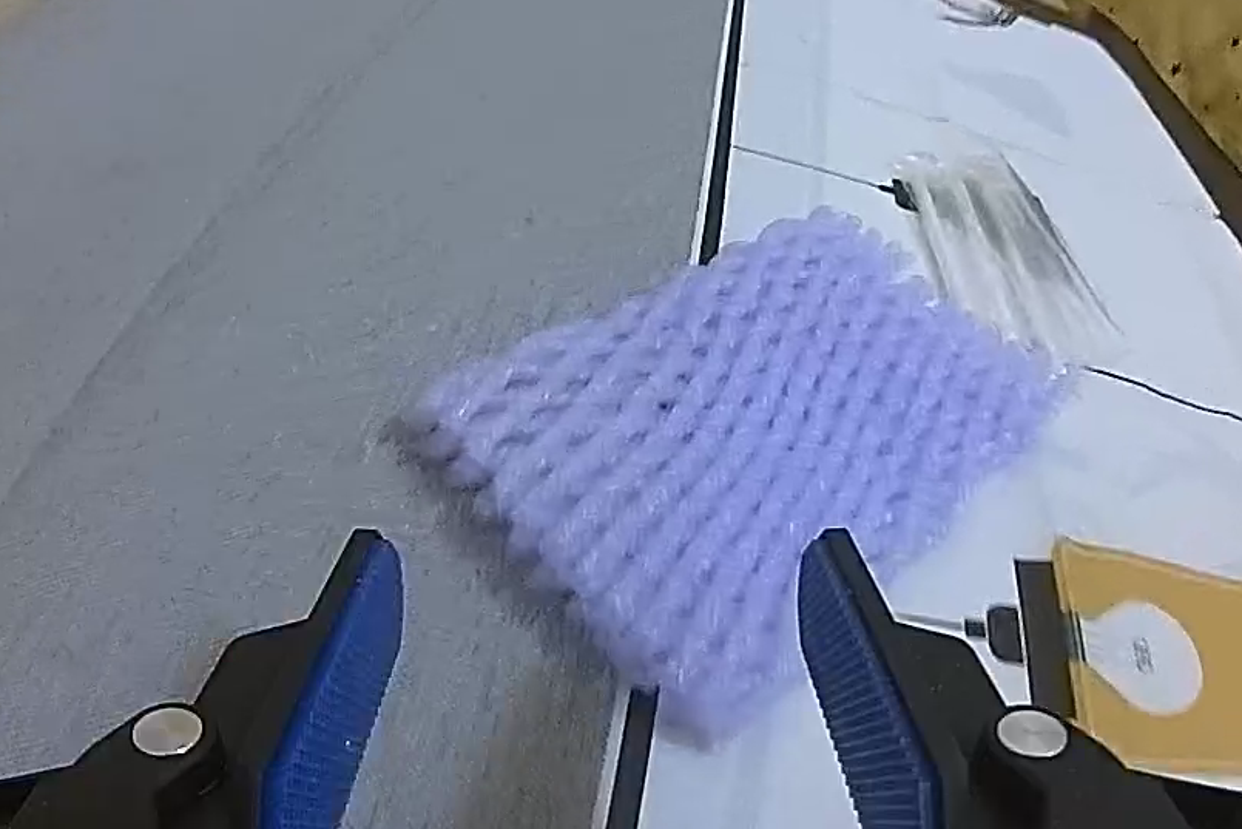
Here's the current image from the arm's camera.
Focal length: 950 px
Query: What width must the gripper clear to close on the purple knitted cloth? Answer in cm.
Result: That'd be about 7.8 centimetres.
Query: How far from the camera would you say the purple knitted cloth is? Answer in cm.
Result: Somewhere near 17.4 centimetres.
